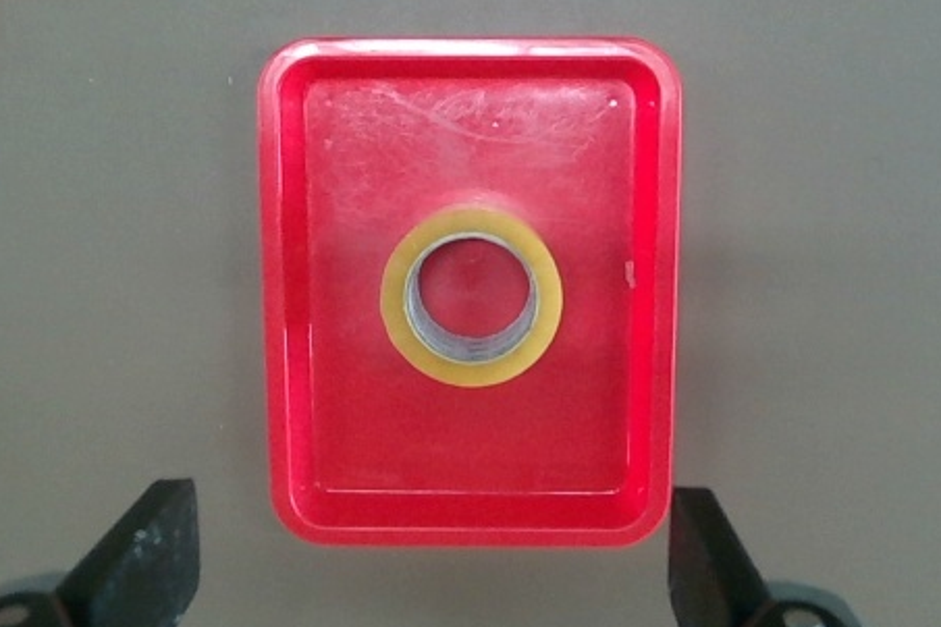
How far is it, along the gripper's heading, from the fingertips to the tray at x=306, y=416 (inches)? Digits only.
14.7
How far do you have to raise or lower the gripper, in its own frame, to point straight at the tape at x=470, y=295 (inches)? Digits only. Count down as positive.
1.6
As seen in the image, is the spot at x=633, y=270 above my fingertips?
yes
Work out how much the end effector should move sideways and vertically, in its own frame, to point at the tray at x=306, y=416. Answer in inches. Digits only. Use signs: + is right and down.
(-4.4, 4.8)
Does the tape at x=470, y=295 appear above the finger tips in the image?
yes
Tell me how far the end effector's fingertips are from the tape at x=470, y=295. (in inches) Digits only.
15.0
